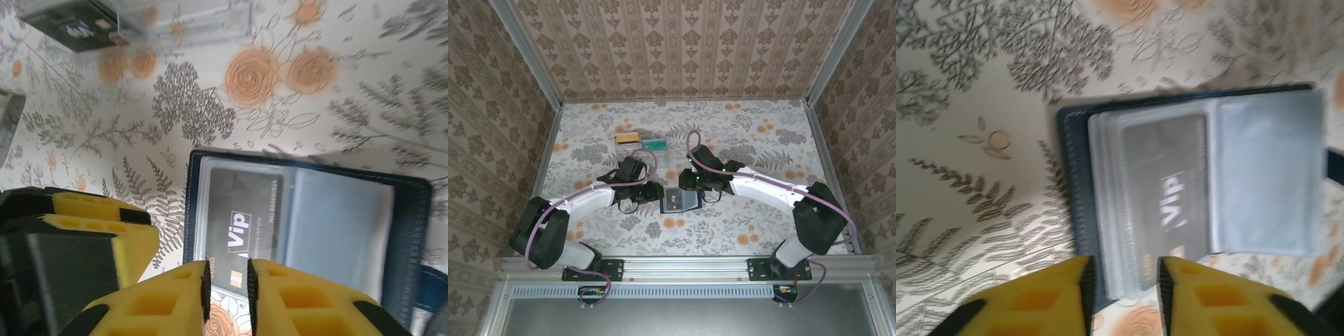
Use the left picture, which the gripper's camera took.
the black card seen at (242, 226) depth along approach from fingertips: 86 mm
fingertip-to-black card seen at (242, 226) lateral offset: Right by 10 mm
